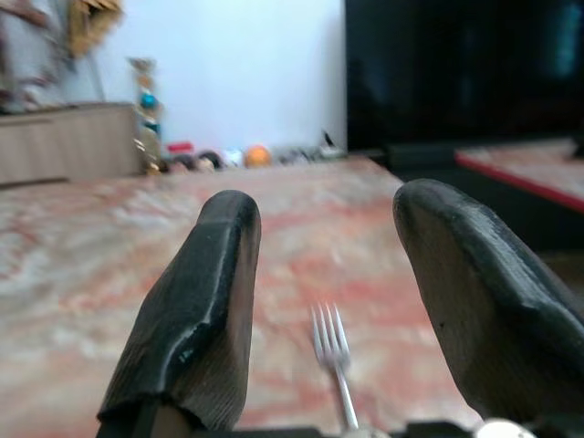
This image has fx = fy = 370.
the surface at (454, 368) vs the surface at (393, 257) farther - the surface at (393, 257)
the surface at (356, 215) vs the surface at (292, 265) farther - the surface at (356, 215)
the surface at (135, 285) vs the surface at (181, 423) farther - the surface at (135, 285)
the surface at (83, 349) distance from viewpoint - 28.3 cm
